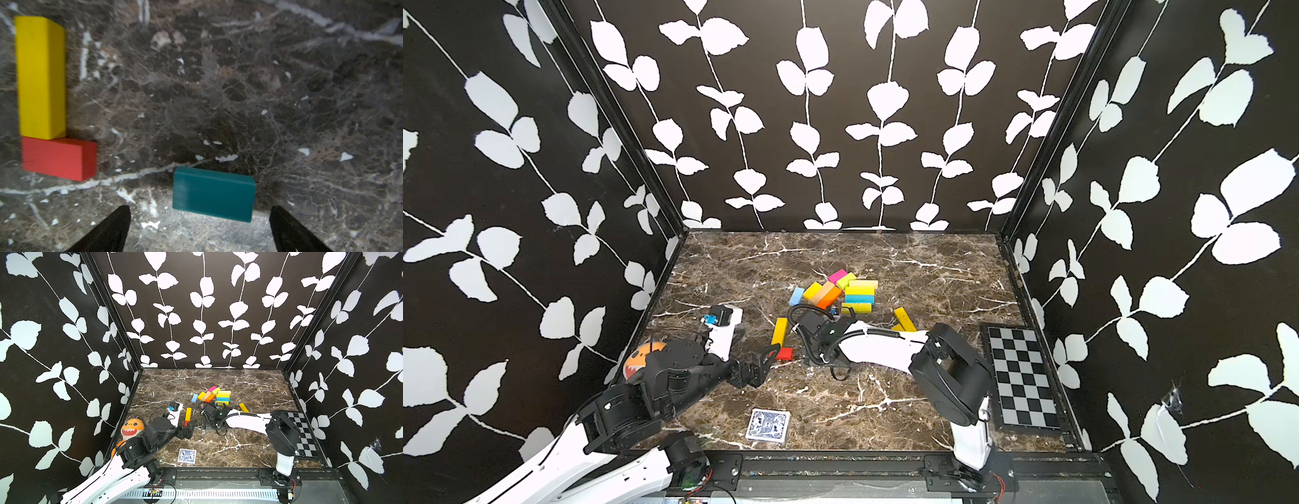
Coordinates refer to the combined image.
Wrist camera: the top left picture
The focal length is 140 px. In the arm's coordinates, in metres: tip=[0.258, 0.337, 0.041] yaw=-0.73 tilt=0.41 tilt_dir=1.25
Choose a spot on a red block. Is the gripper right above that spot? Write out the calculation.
Red block: at (58, 158)
Going straight down, the gripper lands at: (202, 201)
Gap right in the image ≈ -0.123 m
Gap up in the image ≈ 0.025 m
Image right, in the arm's axes = (cos(yaw), sin(yaw)) = (cos(-0.73), sin(-0.73)) = (0.745, -0.667)
Image up, in the arm's axes = (-sin(yaw), cos(yaw)) = (0.667, 0.745)
Move = gap right × image right + gap up × image up = -0.123 × (0.745, -0.667) + 0.025 × (0.667, 0.745) = (-0.075, 0.101) m
New position = tip + move = (0.258, 0.337) + (-0.075, 0.101) = (0.183, 0.438) m
Length of the move = √((-0.075)² + 0.101²) = 0.126 m
Lined up (within 0.02 m)? 0.126 ≥ 0.02, so no
